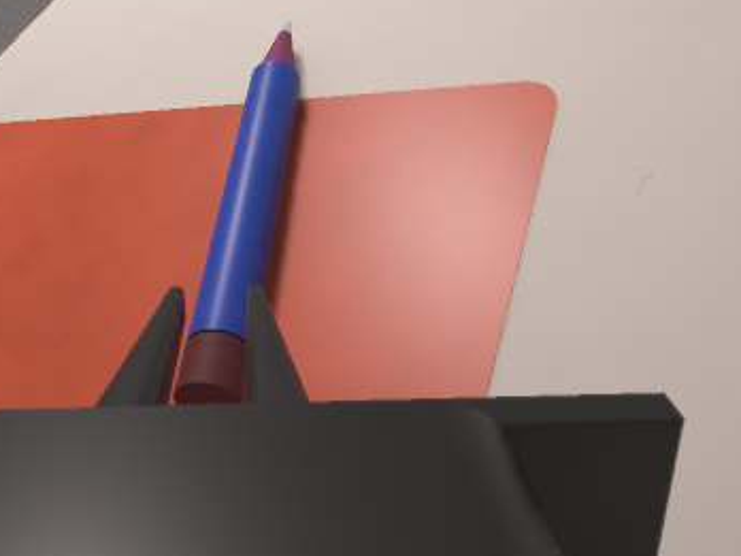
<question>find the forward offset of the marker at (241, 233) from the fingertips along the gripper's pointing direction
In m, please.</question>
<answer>0.059m</answer>
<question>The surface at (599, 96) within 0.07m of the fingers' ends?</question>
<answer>no</answer>
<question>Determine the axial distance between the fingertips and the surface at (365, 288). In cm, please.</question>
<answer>4.6cm</answer>
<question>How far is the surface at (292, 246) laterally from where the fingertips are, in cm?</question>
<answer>right by 1.6cm</answer>
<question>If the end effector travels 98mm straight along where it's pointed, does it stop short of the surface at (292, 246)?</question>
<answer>no</answer>
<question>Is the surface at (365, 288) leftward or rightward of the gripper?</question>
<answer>right</answer>
